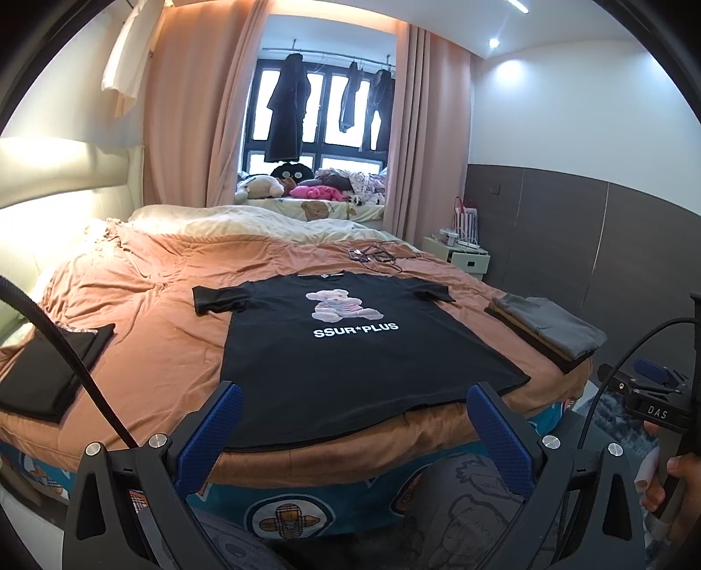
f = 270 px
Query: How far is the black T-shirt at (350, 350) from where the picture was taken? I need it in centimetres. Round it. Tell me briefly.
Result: Somewhere near 53 centimetres.
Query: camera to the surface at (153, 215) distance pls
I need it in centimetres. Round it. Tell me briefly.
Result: I'd estimate 113 centimetres.
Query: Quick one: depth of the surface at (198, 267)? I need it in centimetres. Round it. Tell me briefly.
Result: Approximately 94 centimetres.
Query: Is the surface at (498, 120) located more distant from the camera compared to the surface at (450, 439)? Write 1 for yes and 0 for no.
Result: 1
